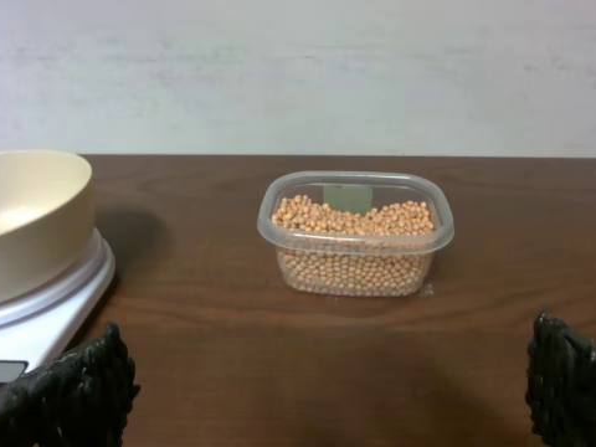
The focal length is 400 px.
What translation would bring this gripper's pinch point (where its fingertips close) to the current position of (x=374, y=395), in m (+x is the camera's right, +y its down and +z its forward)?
(0.046, 0.080, 0.170)

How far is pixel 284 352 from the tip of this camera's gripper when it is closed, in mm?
214

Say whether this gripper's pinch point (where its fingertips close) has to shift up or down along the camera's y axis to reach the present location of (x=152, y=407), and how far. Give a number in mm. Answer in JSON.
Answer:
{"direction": "down", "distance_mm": 86}

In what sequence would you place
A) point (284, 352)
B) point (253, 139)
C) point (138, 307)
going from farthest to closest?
point (253, 139)
point (138, 307)
point (284, 352)

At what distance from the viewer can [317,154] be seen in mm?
611

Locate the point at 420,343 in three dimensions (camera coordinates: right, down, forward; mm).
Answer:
(93, 90, 299)

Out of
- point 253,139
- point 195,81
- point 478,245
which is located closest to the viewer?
point 478,245

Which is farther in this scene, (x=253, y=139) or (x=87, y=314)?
(x=253, y=139)

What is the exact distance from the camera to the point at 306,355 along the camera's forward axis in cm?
29.5

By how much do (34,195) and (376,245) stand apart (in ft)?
1.041

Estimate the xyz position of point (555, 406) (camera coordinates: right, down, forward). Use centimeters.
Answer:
(5.1, 3.6, 7.6)

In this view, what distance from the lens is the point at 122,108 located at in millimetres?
591

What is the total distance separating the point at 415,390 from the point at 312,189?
0.201 metres

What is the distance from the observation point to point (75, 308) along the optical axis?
1.040 ft

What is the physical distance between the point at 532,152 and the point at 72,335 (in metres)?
0.619

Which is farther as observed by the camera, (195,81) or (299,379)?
(195,81)

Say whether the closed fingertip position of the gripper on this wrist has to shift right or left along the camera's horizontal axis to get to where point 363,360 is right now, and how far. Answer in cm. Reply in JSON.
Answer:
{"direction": "right", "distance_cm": 4.2}

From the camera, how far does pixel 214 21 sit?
518 millimetres

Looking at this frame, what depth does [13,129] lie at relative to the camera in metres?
0.620

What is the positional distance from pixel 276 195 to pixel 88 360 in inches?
11.11

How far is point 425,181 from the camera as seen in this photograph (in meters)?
0.370

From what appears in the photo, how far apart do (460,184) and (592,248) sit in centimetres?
17.2

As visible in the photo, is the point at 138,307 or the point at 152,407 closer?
the point at 152,407

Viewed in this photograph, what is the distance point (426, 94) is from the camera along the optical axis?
1.803 ft

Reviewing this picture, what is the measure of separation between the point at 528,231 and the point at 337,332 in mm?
252

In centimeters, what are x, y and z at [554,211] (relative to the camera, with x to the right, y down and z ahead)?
(29.7, -1.4, 44.6)

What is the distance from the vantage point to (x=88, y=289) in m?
0.335
